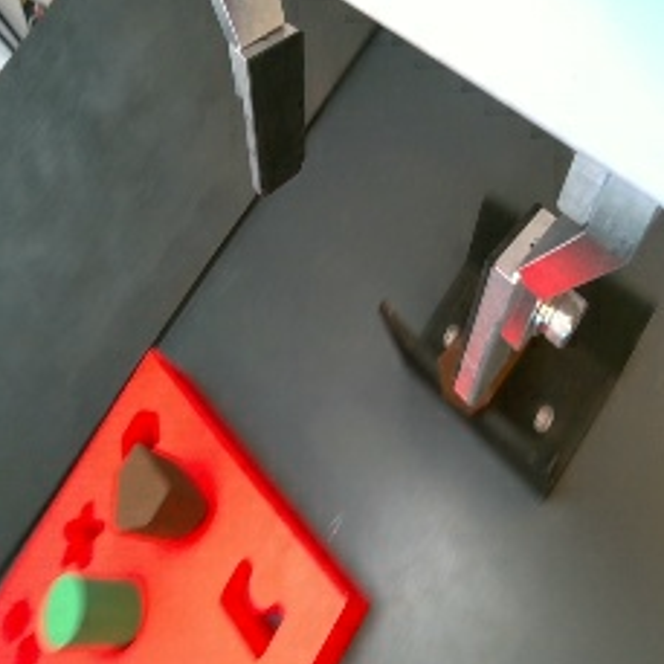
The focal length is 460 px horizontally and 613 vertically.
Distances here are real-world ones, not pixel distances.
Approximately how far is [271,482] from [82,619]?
0.455 ft

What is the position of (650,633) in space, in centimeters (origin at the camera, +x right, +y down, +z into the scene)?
(17.6, 12.5, 24.2)

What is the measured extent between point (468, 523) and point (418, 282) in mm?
144

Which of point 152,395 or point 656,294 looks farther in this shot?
point 152,395

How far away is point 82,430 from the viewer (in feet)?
1.42

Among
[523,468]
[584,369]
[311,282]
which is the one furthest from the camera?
[311,282]

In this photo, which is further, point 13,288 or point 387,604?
point 13,288

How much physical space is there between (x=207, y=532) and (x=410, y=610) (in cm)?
14.1

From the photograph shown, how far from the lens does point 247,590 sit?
311 mm

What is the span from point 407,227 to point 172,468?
0.761 feet

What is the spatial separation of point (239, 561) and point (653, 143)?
0.28 meters

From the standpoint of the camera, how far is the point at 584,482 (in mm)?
277

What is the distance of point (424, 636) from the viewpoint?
0.28 metres

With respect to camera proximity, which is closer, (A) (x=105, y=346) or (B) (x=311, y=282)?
(B) (x=311, y=282)

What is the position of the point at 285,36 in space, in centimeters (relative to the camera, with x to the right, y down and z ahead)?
(-1.3, -6.2, 12.8)

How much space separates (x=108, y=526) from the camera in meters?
0.34

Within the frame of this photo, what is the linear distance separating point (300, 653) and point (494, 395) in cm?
17.5

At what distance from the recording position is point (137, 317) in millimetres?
437

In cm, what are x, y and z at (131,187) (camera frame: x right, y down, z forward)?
(-18.5, -10.1, 42.4)

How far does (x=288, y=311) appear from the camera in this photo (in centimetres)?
40.3

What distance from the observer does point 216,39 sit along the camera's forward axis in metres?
0.43

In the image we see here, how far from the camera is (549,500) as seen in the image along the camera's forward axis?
28.1 cm

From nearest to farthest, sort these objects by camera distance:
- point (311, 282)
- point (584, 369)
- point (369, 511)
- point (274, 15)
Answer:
point (274, 15), point (584, 369), point (369, 511), point (311, 282)
